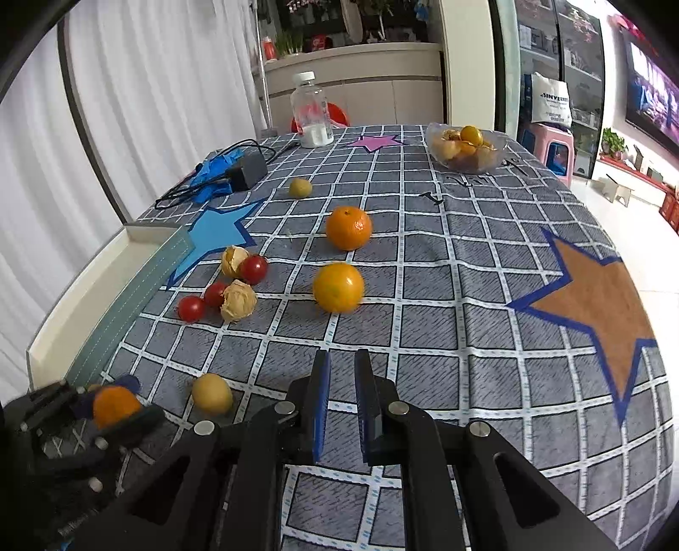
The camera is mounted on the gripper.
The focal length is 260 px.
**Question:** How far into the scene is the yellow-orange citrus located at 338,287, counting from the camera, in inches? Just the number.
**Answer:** 6.3

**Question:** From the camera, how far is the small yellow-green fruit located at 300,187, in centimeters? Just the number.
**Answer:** 29.5

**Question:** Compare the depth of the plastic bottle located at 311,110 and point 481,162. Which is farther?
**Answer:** plastic bottle located at 311,110

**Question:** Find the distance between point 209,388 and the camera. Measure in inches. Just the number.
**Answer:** 5.2

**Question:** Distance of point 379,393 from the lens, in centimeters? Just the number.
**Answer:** 8.6

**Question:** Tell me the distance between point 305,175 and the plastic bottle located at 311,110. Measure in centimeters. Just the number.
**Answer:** 17.4

